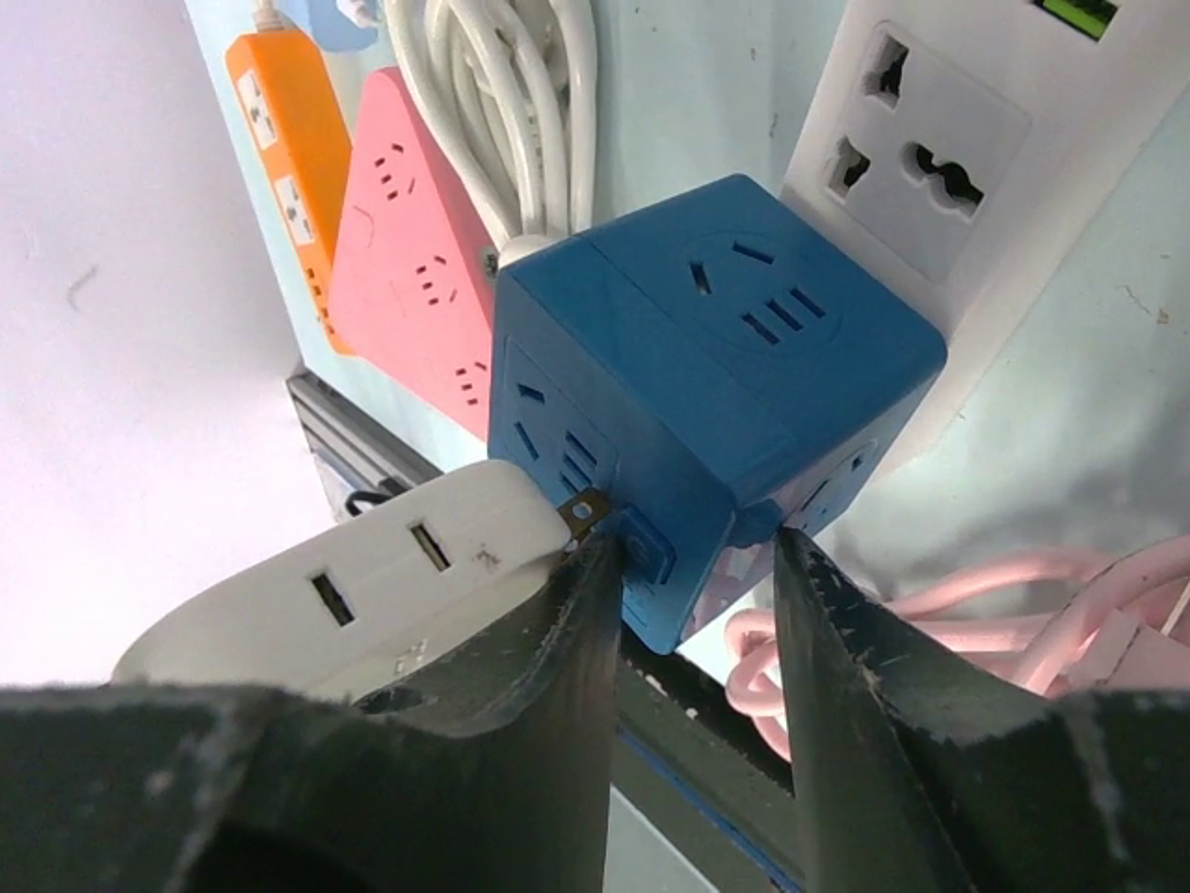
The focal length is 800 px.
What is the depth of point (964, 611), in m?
0.201
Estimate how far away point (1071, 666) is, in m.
0.142
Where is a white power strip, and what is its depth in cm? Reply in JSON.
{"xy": [990, 103], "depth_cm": 12.6}
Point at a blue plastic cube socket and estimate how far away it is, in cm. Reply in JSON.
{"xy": [716, 363], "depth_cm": 13.0}
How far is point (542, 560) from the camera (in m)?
0.110
